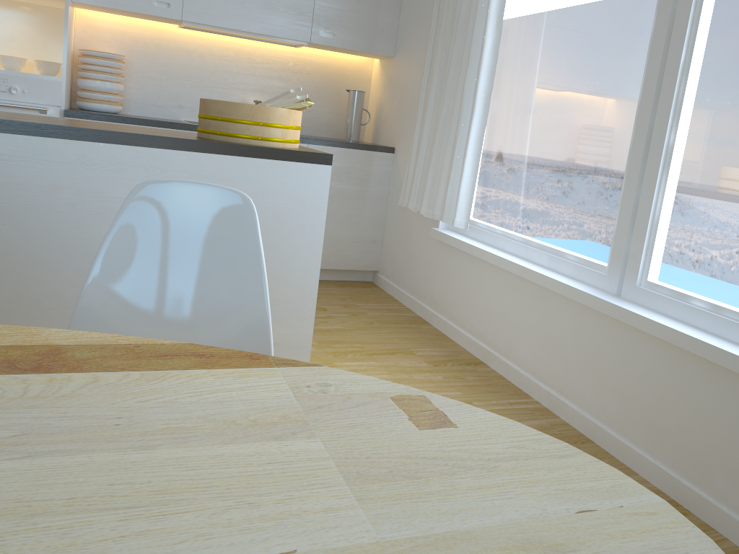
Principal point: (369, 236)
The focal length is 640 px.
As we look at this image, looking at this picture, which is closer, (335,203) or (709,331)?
(709,331)

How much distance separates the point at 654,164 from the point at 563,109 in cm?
64

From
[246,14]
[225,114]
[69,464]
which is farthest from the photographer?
[246,14]

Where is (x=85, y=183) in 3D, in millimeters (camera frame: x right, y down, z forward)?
(-877, -164, 1972)

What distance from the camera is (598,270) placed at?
101 inches

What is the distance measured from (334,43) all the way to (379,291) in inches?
65.2

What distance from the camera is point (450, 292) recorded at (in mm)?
3482

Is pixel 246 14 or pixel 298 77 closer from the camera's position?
pixel 246 14

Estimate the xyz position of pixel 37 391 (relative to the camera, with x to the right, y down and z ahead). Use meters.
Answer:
(-0.37, 0.17, 0.70)

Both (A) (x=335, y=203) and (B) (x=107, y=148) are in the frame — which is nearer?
(B) (x=107, y=148)

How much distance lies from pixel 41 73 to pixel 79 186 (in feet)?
7.03

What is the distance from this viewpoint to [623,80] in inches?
98.6

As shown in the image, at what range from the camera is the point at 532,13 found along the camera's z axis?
10.1 ft

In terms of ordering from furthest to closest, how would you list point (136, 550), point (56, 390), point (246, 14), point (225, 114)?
point (246, 14) → point (225, 114) → point (56, 390) → point (136, 550)

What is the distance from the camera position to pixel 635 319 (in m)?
2.20

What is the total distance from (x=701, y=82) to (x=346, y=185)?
7.89 ft

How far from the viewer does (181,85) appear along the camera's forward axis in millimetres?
4261

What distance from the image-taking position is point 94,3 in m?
3.64

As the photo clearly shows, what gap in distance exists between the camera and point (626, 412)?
7.47 feet

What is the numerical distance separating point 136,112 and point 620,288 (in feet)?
10.5

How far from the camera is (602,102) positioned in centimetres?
260

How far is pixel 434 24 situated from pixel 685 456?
262 centimetres

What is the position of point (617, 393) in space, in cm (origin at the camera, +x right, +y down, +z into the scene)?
(90, 57, 233)
